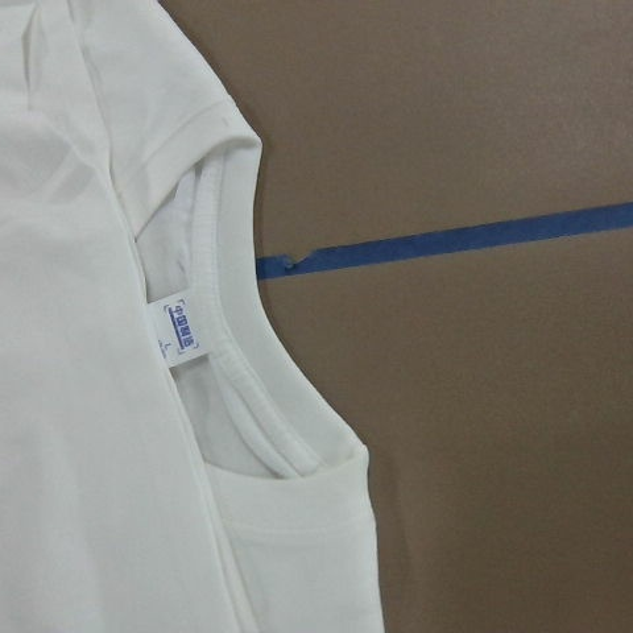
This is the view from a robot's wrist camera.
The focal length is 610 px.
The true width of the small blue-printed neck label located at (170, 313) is 2.0 cm.
